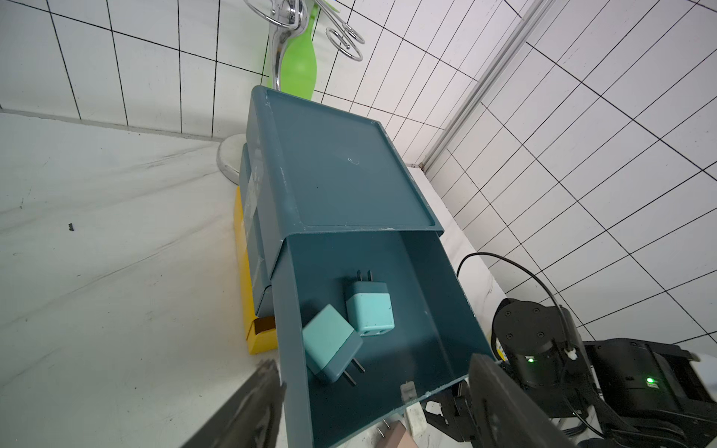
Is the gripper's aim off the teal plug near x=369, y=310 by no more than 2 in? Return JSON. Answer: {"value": false}
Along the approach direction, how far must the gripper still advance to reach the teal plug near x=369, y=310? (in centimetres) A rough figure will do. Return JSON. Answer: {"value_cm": 11}
